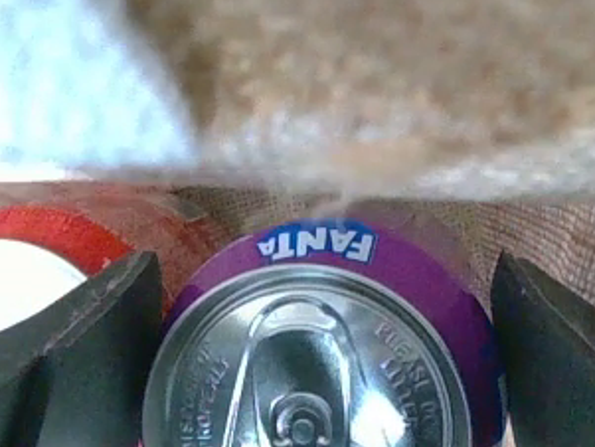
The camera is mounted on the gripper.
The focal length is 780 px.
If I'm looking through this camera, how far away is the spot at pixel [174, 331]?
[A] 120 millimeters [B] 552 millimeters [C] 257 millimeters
A

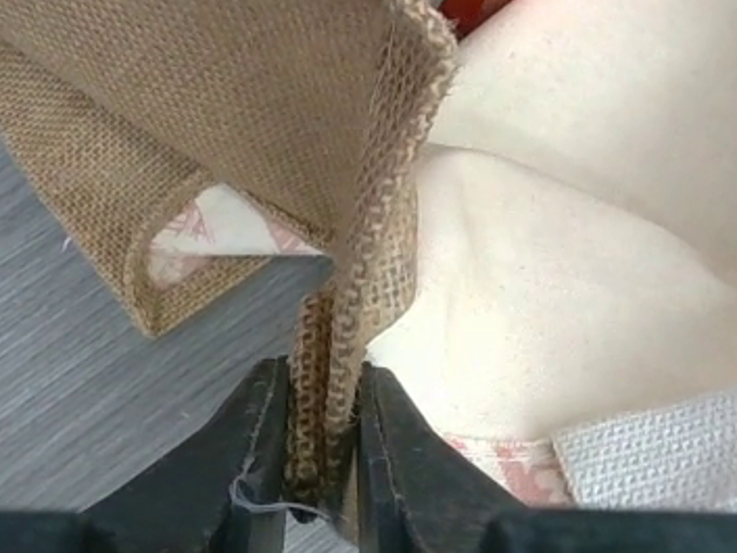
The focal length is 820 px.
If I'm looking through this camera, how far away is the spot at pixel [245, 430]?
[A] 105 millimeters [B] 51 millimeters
A

